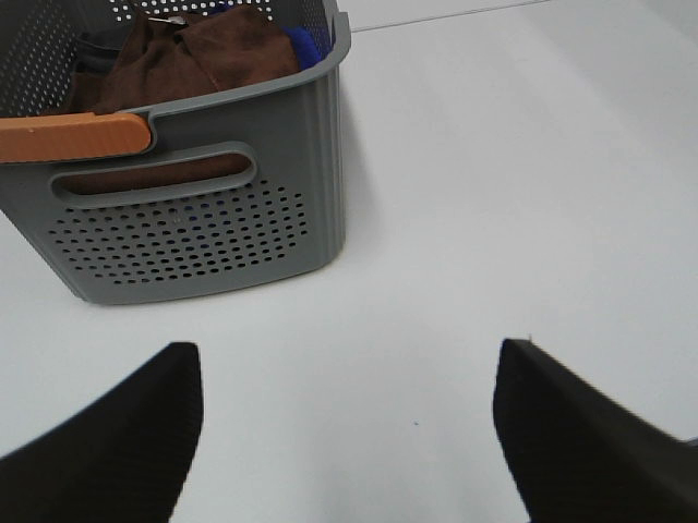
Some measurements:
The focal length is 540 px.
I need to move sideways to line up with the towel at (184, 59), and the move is thirteen centimetres to the left.
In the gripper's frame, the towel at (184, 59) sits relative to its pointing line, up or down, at five centimetres up.
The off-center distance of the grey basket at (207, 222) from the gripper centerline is nine centimetres to the left.
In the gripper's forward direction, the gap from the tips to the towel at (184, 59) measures thirty-eight centimetres.
